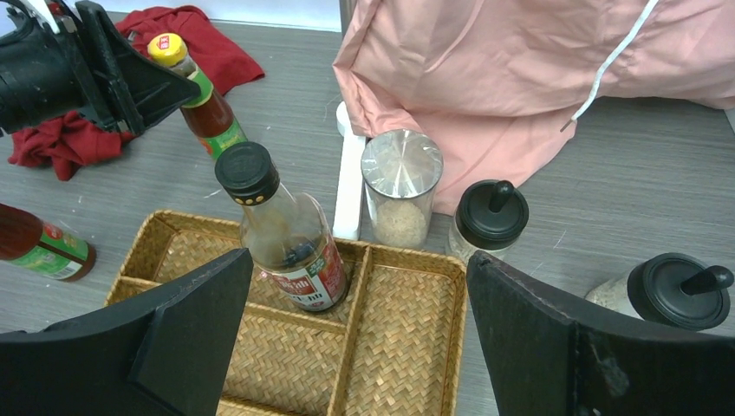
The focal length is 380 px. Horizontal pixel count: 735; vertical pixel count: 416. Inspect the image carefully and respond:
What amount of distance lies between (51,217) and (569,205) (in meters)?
0.665

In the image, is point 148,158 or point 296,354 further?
point 148,158

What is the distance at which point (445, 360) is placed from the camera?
1.230 feet

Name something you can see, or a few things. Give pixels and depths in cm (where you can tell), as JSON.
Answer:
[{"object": "black-capped clear bottle", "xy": [290, 234]}, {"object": "silver-lidded jar", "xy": [400, 165], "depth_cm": 31.0}, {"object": "wicker tray", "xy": [407, 347], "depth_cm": 38.9}]

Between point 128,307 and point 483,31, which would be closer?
point 128,307

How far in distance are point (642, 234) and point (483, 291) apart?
0.407 m

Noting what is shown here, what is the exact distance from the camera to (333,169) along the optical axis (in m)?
0.496

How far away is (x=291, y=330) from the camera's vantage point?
405 millimetres

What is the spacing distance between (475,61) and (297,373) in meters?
0.366

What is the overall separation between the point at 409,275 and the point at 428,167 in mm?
157

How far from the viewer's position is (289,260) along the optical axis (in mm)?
263

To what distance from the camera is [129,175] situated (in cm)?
51.5

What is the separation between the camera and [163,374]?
0.086 metres

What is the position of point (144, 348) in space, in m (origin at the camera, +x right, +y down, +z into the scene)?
(-0.046, 0.029, 0.079)

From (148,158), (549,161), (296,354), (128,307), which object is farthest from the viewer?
(148,158)

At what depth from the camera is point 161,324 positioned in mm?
85

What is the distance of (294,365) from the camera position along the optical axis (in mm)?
389

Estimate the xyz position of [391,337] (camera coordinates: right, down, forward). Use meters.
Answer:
(0.030, 0.131, 0.394)
